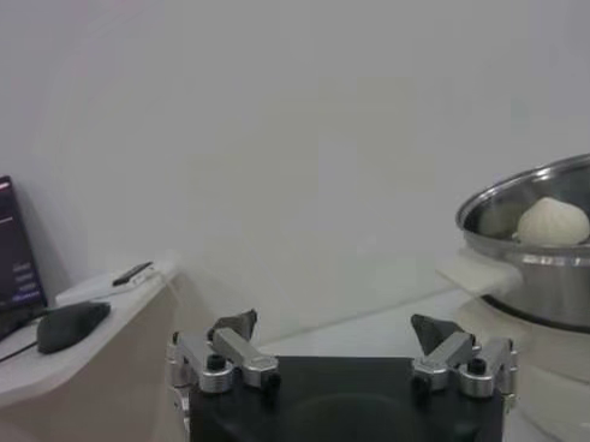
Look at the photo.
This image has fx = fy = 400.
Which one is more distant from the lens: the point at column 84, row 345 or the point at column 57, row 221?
the point at column 57, row 221
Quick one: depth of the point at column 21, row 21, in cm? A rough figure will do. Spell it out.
seventy centimetres
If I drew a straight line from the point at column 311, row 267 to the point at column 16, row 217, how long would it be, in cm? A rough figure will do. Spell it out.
fifty-five centimetres
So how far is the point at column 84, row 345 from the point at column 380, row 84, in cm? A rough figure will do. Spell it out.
fifty-eight centimetres
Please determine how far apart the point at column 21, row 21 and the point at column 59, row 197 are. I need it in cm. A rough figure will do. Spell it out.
thirty centimetres
